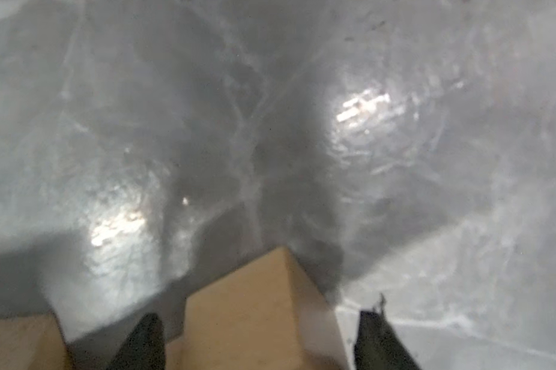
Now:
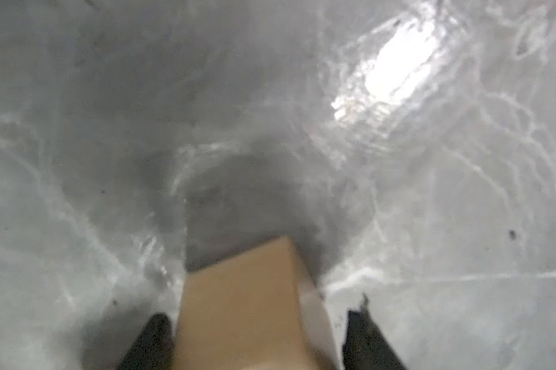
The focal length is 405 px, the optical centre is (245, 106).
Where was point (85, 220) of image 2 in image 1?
[256, 186]
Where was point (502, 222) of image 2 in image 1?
out of view
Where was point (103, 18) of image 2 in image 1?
[394, 8]
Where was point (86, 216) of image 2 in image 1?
[259, 183]
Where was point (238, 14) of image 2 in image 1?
[504, 56]
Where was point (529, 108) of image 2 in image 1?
out of view
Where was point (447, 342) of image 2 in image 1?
out of view
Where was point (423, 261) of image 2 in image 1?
[509, 326]
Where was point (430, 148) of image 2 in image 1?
out of view
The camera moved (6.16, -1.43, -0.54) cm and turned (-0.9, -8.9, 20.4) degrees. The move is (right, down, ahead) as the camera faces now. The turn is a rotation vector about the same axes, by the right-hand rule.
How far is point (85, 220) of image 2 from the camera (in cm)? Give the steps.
In image 1: (256, 186)
Lens distortion: small, but non-square pixels can throw off triangulation
Depth ≈ 9.8 cm
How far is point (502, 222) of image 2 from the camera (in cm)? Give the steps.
In image 1: out of view, so can't triangulate
Depth ≈ 10.6 cm
